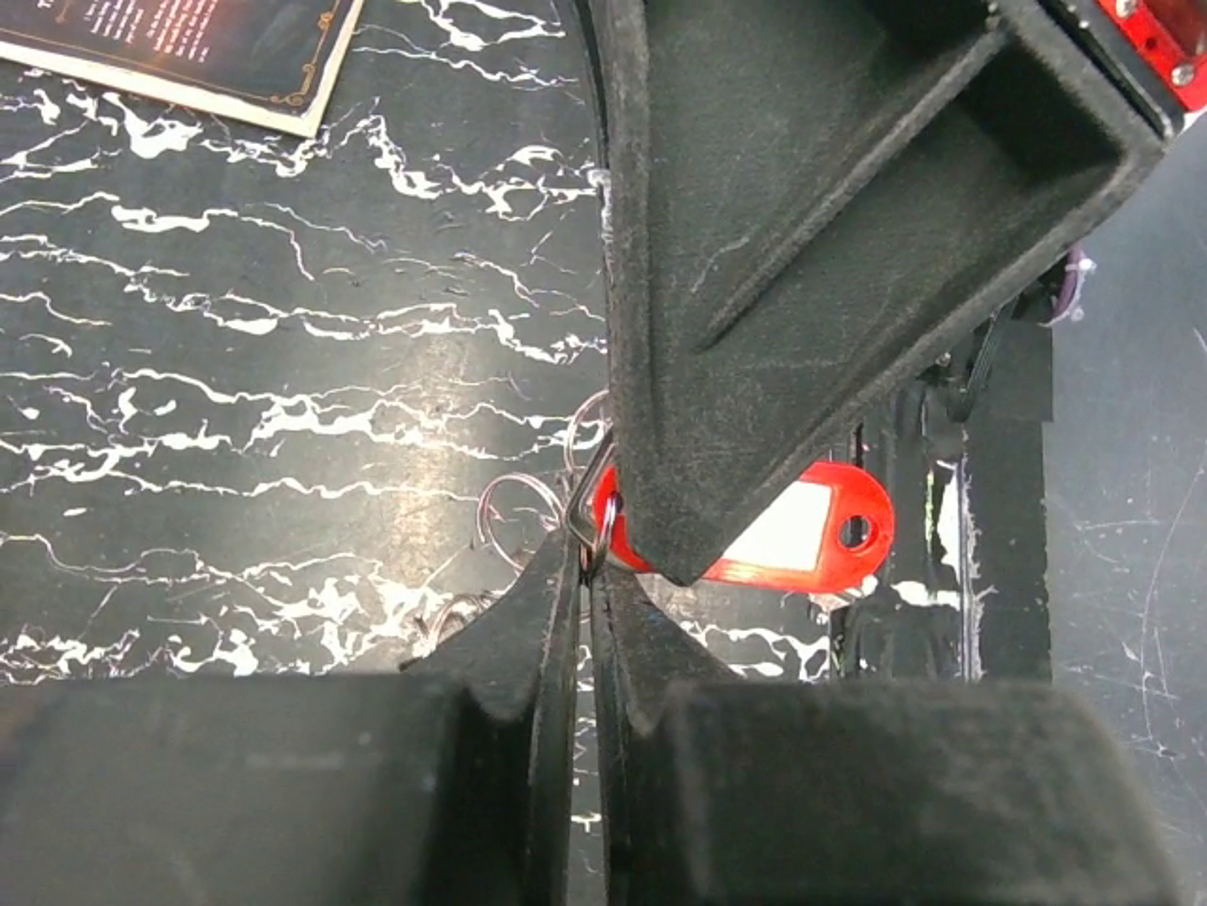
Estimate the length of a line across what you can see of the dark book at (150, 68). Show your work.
Physical size ~ 16.6 cm
Endpoints: (42, 68), (338, 68)
Apparent size = 338 - 42 = 296 px
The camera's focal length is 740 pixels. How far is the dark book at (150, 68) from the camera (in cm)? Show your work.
Depth = focal length * physical size / apparent size = 740 * 16.6 / 296 = 41.5 cm
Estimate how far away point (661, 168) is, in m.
0.09
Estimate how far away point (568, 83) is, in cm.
46.7
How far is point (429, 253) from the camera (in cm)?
43.3
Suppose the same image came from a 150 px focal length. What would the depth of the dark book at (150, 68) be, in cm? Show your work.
Depth = focal length * physical size / apparent size = 150 * 16.6 / 296 = 8.4 cm
